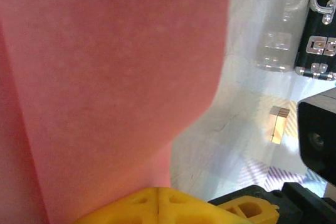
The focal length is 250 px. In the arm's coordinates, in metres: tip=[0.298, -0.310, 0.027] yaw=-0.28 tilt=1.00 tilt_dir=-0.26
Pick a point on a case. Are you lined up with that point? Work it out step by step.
Case: pixel (328, 13)
Where the gripper would land, going straight down: (139, 192)
Error right in the image ≈ 0.419 m
Error up in the image ≈ 0.042 m
Image right, in the arm's axes = (cos(yaw), sin(yaw)) = (cos(-0.28), sin(-0.28)) = (0.961, -0.276)
Image up, in the arm's axes = (-sin(yaw), cos(yaw)) = (0.276, 0.961)
Move = error right × image right + error up × image up = 0.419 × (0.961, -0.276) + 0.042 × (0.276, 0.961) = (0.414, -0.075) m
New position = tip + move = (0.298, -0.310) + (0.414, -0.075) = (0.712, -0.385) m
Distance to move = √(0.414² + (-0.075)²) = 0.421 m
Lined up (within 0.02 m)? 0.421 ≥ 0.02, so no
